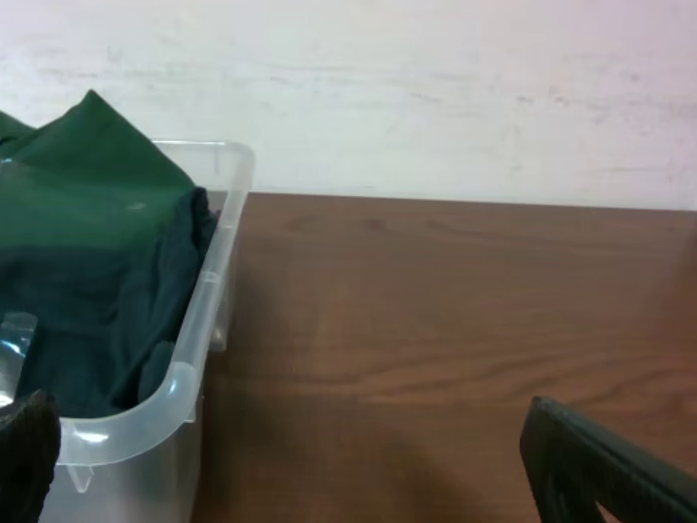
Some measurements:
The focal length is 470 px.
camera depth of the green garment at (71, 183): 293 mm.
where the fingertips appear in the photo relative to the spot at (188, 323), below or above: Below.
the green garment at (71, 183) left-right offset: 137 mm left.
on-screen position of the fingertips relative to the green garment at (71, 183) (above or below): Below.
